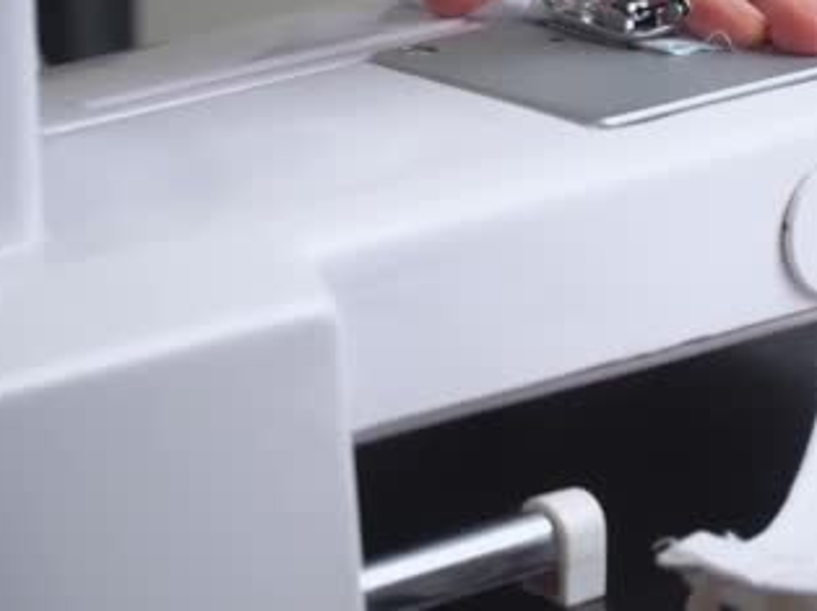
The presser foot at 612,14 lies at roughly 0.706 meters from the camera.
